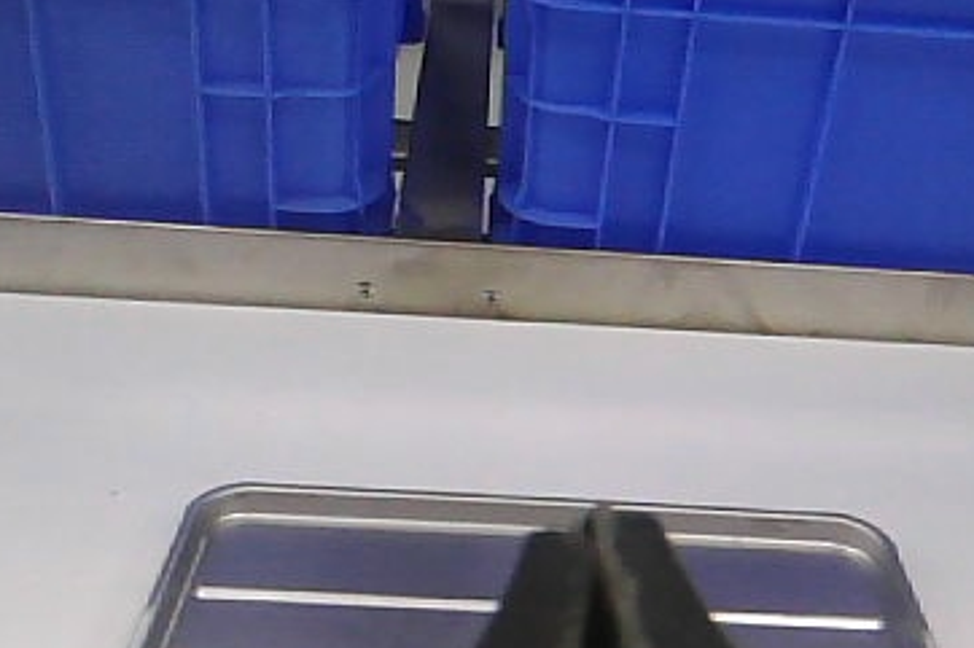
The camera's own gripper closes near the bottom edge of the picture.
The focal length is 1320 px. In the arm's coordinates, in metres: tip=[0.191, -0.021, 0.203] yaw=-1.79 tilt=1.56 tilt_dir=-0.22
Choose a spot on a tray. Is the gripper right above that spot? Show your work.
Tray: at (313, 619)
Where the gripper would land: below the image
Offset right in the image ≈ -0.068 m
Offset up in the image ≈ 0.240 m
Image right, in the arm's axes = (cos(yaw), sin(yaw)) = (cos(-1.79), sin(-1.79)) = (-0.217, -0.976)
Image up, in the arm's axes = (-sin(yaw), cos(yaw)) = (0.976, -0.217)
Move = offset right × image right + offset up × image up = -0.068 × (-0.217, -0.976) + 0.240 × (0.976, -0.217) = (0.249, 0.014) m
Goal = tip + move = (0.191, -0.021) + (0.249, 0.014) = (0.440, -0.007) m
Distance to move = √(0.249² + 0.014²) = 0.249 m
Lined up (within 0.02 m)? 0.249 ≥ 0.02, so no
